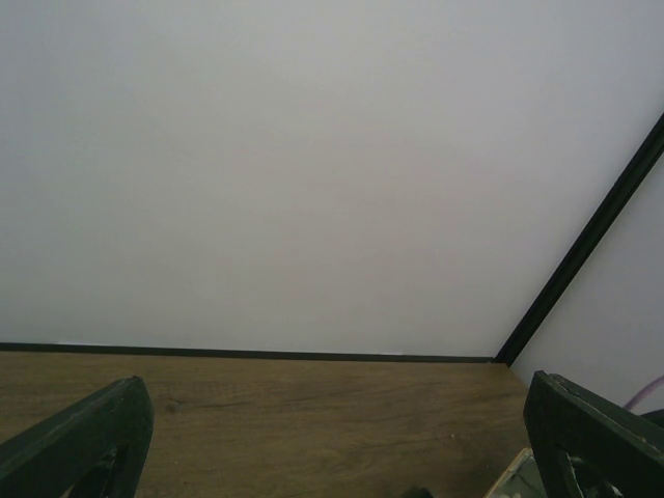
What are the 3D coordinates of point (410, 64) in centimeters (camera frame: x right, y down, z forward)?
(9.6, -24.3, 52.4)

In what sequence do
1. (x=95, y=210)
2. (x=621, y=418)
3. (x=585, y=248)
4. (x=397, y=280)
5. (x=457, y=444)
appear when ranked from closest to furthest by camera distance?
(x=621, y=418) → (x=95, y=210) → (x=457, y=444) → (x=397, y=280) → (x=585, y=248)

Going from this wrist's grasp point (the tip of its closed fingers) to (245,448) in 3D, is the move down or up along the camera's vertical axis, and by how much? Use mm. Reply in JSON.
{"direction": "down", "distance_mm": 204}

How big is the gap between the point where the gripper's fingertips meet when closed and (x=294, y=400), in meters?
0.531

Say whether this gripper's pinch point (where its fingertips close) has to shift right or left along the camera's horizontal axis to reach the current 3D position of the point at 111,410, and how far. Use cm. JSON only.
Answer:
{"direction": "left", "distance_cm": 4.5}

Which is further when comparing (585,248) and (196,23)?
(585,248)

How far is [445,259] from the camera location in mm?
742

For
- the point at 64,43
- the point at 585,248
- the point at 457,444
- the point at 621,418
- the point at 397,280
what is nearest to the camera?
the point at 621,418

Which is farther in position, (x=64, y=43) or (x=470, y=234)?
(x=470, y=234)

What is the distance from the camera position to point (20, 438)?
6.5 centimetres

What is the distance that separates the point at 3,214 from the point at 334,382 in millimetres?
493

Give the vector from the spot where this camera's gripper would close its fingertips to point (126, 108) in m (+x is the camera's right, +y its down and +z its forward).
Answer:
(-0.226, -0.189, 0.337)

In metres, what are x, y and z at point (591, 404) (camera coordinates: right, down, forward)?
(0.047, 0.028, 0.074)

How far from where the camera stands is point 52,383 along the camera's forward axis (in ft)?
1.547

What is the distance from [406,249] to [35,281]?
20.72 inches

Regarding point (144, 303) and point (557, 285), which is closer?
point (144, 303)

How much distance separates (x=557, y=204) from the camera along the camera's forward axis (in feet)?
2.560

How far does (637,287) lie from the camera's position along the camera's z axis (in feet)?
2.543

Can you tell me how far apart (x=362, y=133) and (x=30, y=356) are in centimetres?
50.4

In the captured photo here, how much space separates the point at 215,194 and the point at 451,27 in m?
0.372

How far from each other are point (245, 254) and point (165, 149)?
17.8cm

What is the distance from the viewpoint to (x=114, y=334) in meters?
0.566

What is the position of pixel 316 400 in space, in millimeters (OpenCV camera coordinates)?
(-29, 222, 608)

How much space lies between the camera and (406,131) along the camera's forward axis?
0.573 m

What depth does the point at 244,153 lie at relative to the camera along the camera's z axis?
0.504 m

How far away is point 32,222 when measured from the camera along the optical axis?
455mm

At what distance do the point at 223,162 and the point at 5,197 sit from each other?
23.4cm
